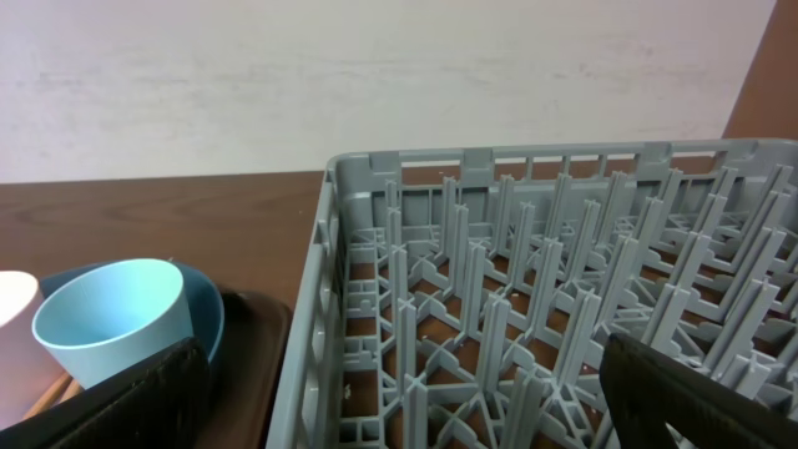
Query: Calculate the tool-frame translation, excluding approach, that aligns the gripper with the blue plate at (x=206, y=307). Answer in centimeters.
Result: Go 14.2 cm left and 11.1 cm down.
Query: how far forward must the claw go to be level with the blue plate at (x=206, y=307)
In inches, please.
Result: Something like 6.8 in.
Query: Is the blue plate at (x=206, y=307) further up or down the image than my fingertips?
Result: The blue plate at (x=206, y=307) is further up in the image.
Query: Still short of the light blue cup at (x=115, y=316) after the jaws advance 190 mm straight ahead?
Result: No.
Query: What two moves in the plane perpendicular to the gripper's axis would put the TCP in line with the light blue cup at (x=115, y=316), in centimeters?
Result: Move 18.9 cm left and 9.7 cm down.
